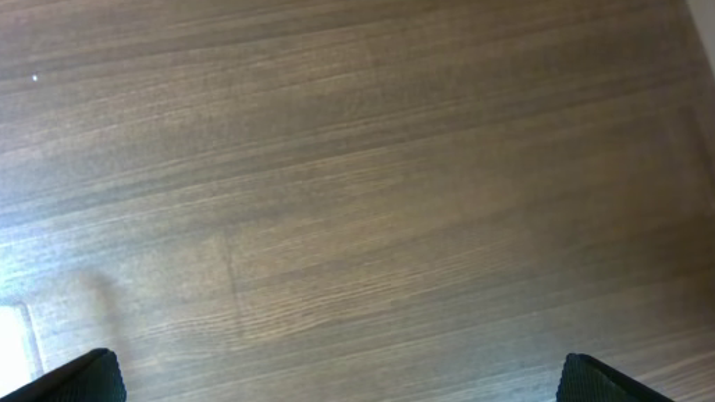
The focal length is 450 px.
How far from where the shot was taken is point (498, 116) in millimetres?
423

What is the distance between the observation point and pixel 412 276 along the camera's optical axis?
396 mm

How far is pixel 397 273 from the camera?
0.395 meters

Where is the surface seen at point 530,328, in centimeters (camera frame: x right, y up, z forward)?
(15.2, -11.3, 39.9)

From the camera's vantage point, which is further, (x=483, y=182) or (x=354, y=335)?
(x=483, y=182)

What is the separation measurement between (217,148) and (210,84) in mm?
60

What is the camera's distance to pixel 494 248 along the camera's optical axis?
1.331 feet

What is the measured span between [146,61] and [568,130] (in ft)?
1.287

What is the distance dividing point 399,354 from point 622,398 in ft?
1.073

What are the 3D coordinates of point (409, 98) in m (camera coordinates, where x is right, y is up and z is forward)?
(0.047, 0.094, 0.418)

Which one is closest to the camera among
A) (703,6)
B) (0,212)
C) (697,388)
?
(0,212)

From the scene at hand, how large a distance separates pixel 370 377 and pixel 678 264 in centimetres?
29.8

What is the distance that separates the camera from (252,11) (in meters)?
0.417

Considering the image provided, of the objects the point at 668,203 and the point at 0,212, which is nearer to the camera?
the point at 0,212

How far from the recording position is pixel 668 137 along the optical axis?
434mm

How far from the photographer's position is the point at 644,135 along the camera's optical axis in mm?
432

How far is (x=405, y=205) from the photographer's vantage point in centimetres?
40.4

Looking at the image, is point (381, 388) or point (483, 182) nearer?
point (381, 388)

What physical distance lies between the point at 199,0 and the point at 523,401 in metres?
0.462

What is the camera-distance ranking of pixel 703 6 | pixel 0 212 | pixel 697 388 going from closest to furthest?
1. pixel 0 212
2. pixel 697 388
3. pixel 703 6

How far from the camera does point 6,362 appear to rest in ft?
1.177

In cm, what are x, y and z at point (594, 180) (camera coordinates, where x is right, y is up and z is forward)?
(21.8, 1.9, 42.2)

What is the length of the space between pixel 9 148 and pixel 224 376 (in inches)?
10.80
